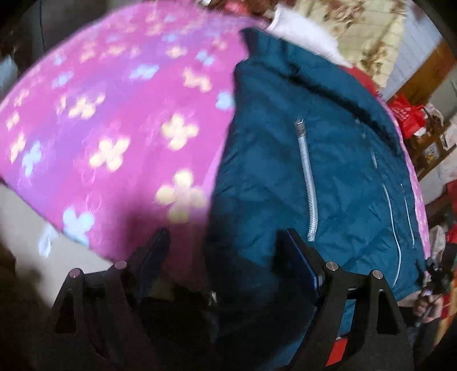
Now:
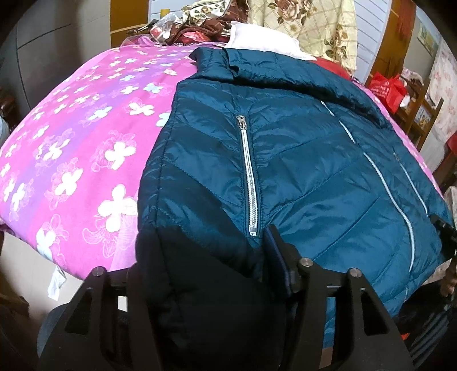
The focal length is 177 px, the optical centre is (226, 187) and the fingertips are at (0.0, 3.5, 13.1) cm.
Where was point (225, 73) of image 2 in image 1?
[283, 66]
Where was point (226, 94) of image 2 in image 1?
[287, 93]
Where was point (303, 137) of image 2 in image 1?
[345, 159]
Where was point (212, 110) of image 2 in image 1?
[277, 108]
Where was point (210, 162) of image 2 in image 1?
[277, 166]
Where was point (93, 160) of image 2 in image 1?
[146, 133]
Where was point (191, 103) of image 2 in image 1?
[261, 96]
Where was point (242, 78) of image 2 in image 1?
[300, 79]
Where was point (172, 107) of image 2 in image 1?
[240, 94]
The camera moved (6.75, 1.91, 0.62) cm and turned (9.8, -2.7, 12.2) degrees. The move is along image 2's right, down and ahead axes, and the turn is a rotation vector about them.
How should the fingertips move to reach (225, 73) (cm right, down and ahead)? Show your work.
Match in image 1: (283, 66)
Lens distortion: too large to triangulate
Estimated depth ≈ 25.0 cm
Right of the camera ≈ -0.1 cm
Down from the camera ≈ -19.1 cm
From the fingertips = (right, down, depth) − fingertips = (-0.1, -19.1, 25.0) − (0.0, 3.5, 13.1) = (-0.1, -22.6, 11.9) cm
Between the fingers? no
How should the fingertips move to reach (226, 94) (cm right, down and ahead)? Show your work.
Match in image 1: (287, 93)
Lens distortion: too large to triangulate
Estimated depth ≈ 21.8 cm
Right of the camera ≈ 0.0 cm
Down from the camera ≈ -12.8 cm
From the fingertips = (right, down, depth) − fingertips = (0.0, -12.8, 21.8) − (0.0, 3.5, 13.1) = (0.0, -16.3, 8.7) cm
Between the fingers? no
